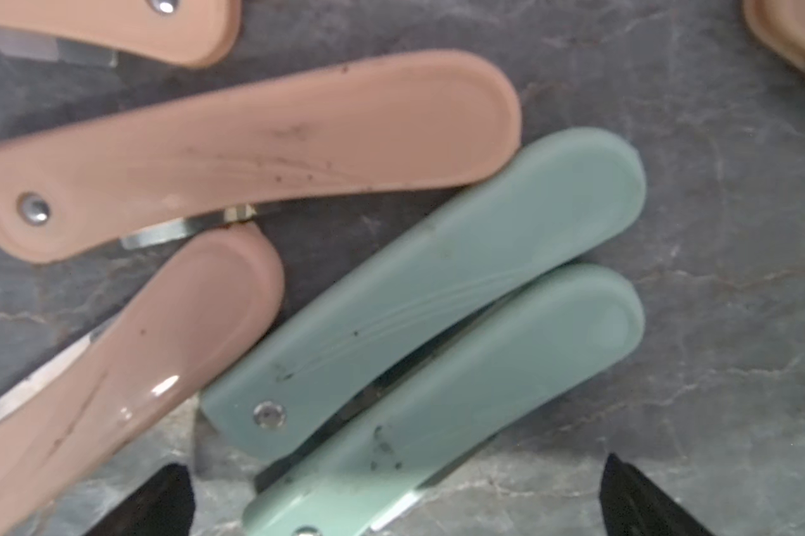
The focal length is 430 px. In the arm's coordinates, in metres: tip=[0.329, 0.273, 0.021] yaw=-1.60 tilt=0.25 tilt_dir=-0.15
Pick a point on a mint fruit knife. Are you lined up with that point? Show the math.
Mint fruit knife: pixel (565, 328)
Where the gripper would land: (393, 493)
Gap right in the picture ≈ 0.035 m
Gap up in the picture ≈ 0.037 m
Picture right, in the arm's axes = (cos(yaw), sin(yaw)) = (cos(-1.60), sin(-1.60)) = (-0.029, -1.000)
Picture up, in the arm's axes = (-sin(yaw), cos(yaw)) = (1.000, -0.029)
Move = gap right × picture right + gap up × picture up = 0.035 × (-0.029, -1.000) + 0.037 × (1.000, -0.029) = (0.036, -0.036) m
Target = tip + move = (0.329, 0.273) + (0.036, -0.036) = (0.365, 0.237) m
Length of the move = √(0.036² + (-0.036)²) = 0.051 m
Lined up (within 0.02 m)? 0.051 ≥ 0.02, so no
